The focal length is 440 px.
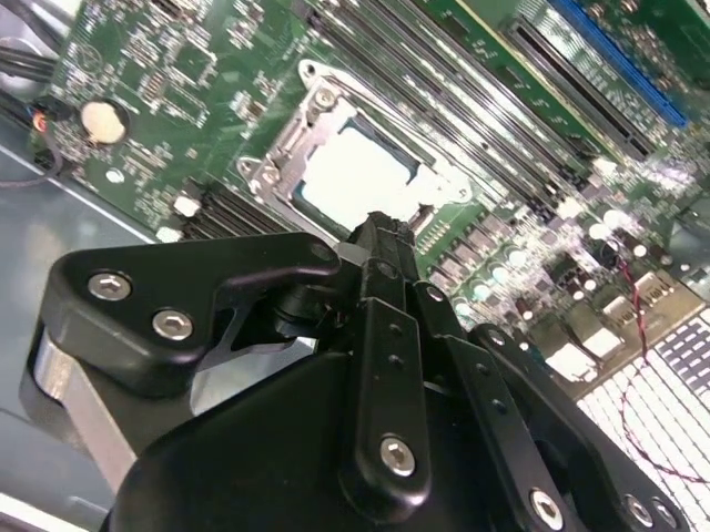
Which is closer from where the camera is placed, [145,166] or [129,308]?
[129,308]

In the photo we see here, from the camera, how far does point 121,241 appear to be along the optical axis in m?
0.23

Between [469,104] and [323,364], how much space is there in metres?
0.16

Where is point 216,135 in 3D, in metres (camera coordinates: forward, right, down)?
(0.215, -0.067, -0.063)

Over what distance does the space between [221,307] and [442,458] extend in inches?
1.91

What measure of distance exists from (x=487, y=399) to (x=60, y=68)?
9.20 inches

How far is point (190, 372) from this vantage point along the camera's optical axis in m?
0.07

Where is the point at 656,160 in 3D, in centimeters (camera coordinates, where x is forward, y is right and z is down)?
(21.1, 14.7, -5.0)

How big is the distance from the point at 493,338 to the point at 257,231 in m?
0.15

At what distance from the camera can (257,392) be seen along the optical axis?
0.231 feet

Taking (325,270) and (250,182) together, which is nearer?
(325,270)

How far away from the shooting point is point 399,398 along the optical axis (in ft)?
0.24

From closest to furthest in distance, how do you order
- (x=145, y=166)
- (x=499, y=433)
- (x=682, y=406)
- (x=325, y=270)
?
(x=499, y=433) → (x=325, y=270) → (x=682, y=406) → (x=145, y=166)

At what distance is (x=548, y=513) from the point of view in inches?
2.52

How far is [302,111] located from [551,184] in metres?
0.12

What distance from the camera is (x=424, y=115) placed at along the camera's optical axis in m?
0.20

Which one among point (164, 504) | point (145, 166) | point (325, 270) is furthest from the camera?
point (145, 166)

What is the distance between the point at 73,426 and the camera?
74 mm

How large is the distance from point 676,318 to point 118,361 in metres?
0.24

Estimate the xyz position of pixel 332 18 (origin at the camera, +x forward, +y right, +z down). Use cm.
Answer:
(18.7, -0.9, -10.5)

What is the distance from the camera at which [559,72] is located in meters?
0.19

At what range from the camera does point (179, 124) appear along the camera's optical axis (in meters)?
0.21

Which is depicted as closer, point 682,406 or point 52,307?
point 52,307
